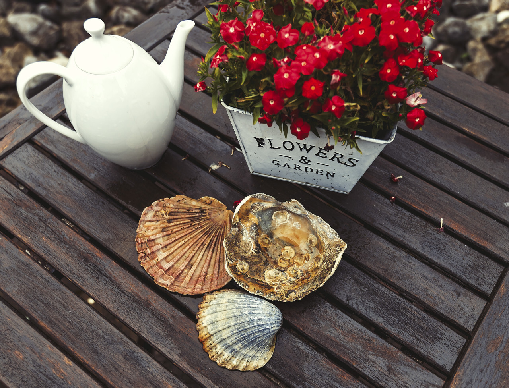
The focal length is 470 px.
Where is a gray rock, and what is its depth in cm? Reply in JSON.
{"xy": [35, 30], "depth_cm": 103.9}
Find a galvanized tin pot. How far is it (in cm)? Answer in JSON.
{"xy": [303, 154], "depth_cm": 51.9}
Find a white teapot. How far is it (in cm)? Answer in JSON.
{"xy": [116, 94], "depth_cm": 47.6}
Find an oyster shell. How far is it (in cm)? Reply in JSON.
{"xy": [280, 248], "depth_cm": 51.7}
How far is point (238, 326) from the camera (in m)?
0.500
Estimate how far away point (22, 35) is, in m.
1.035
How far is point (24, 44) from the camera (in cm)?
103.6
